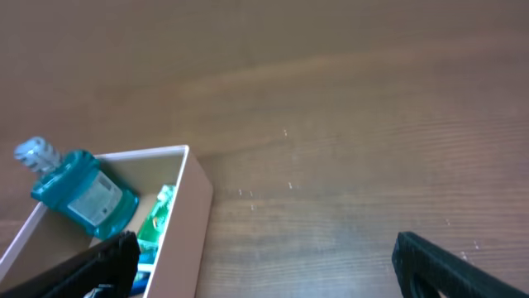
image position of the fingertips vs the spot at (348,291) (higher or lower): Higher.
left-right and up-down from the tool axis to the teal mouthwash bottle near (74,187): Left 232 millimeters and down 109 millimeters.
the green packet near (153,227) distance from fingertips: 314 millimeters.
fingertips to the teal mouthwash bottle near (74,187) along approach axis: 204 millimeters.
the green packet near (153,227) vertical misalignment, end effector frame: Down 177 millimeters.
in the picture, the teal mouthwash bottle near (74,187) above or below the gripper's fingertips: Above.
